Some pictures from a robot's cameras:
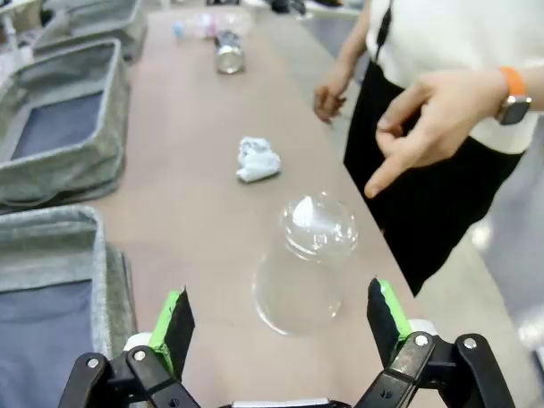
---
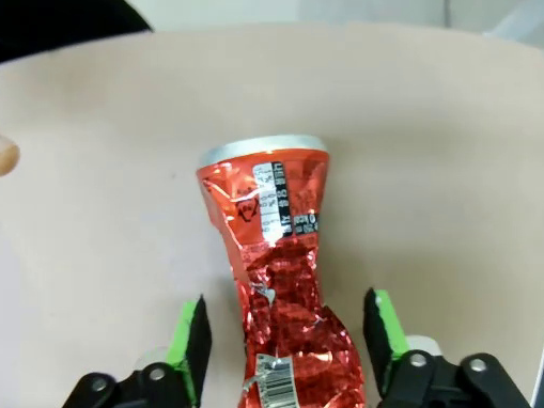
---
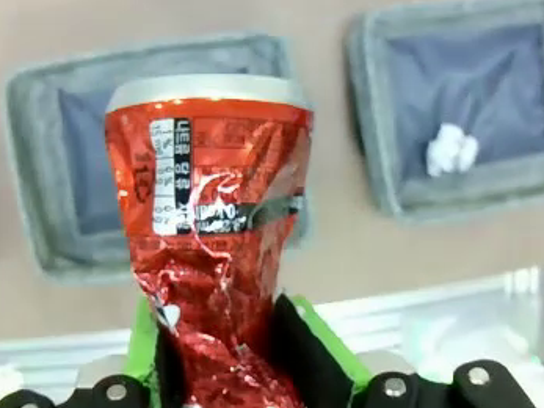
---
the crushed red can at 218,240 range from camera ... 12 centimetres
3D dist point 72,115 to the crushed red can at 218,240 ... 52 centimetres
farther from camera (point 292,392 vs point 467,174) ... point 467,174
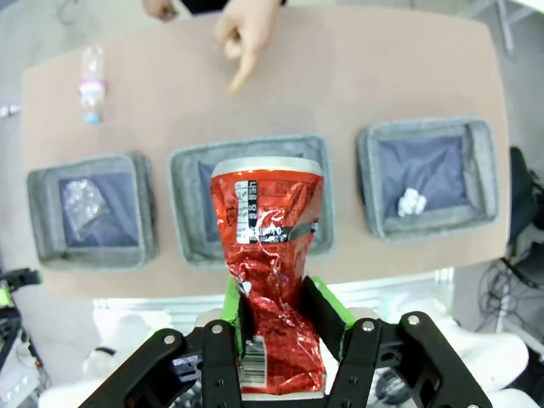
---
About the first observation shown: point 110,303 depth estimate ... 22 centimetres
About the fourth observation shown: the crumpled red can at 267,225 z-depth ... 12 centimetres
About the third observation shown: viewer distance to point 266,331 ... 14 centimetres
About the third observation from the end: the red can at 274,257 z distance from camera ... 13 centimetres
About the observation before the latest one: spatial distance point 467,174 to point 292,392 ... 56 centimetres
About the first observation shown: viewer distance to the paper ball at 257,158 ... 37 centimetres
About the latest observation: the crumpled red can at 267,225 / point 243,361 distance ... 6 centimetres
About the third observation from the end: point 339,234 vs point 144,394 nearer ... point 144,394
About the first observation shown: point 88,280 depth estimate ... 27 centimetres
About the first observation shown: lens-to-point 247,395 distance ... 24 centimetres
